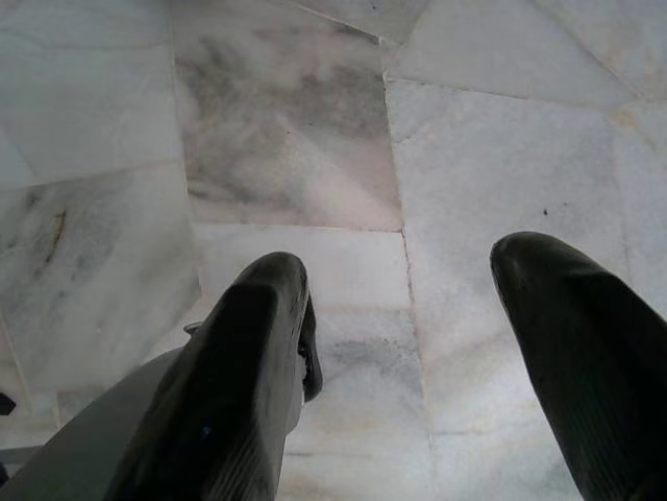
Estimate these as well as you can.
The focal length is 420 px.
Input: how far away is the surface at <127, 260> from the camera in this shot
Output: 0.65 meters or so.
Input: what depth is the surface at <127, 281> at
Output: 0.65 meters or so.
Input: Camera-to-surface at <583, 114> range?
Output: Around 0.65 meters.
